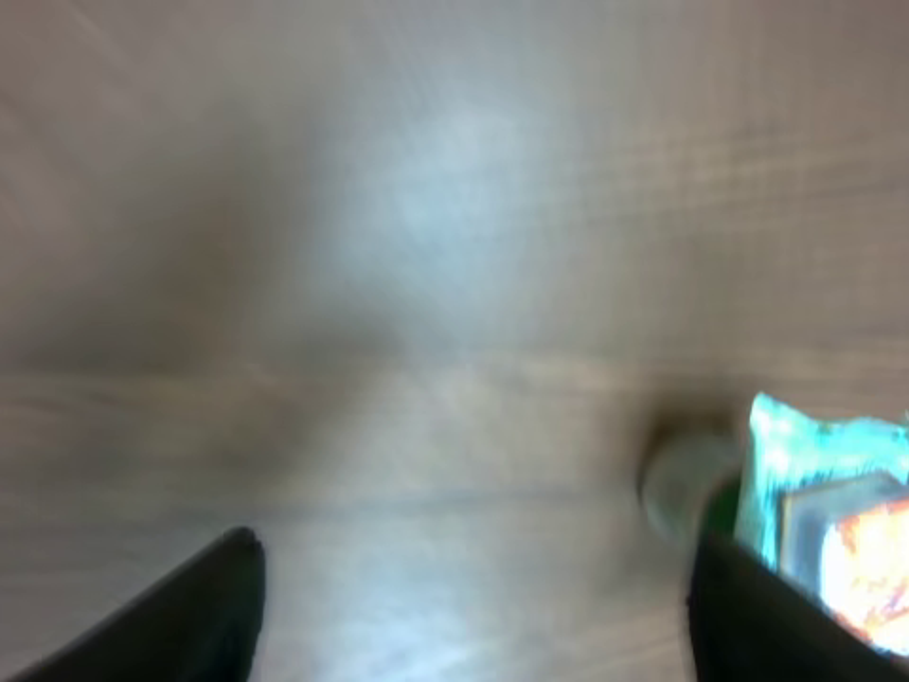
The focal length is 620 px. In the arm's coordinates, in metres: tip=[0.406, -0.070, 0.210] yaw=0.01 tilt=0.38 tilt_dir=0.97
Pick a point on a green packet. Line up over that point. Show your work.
Green packet: pixel (809, 453)
Spot straight below the gripper: (368, 348)
Error right in the picture ≈ 0.165 m
Error up in the picture ≈ -0.030 m
Picture right, in the arm's axes = (cos(yaw), sin(yaw)) = (cos(0.01), sin(0.01)) = (1.000, 0.010)
Picture up, in the arm's axes = (-sin(yaw), cos(yaw)) = (-0.010, 1.000)
Move = error right · picture right + error up · picture up = 0.165 · (1.000, 0.010) + (-0.030) · (-0.010, 1.000) = (0.165, -0.028) m
New position = tip + move = (0.406, -0.070) + (0.165, -0.028) = (0.571, -0.098) m
Length of the move = √(0.165² + (-0.028)²) = 0.167 m
Lined up before the move (within 0.02 m)? 0.167 ≥ 0.02, so no
